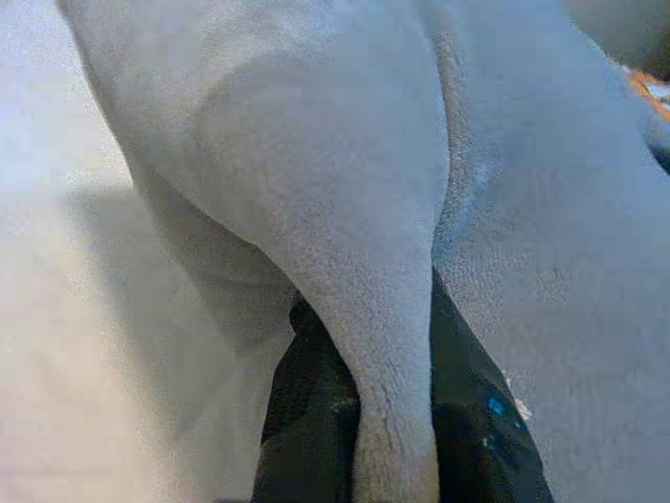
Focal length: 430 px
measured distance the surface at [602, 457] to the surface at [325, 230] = 6.8 cm
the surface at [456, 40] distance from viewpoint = 9.7 cm
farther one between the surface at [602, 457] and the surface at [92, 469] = the surface at [92, 469]
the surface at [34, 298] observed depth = 26.3 cm
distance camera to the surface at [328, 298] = 6.1 cm
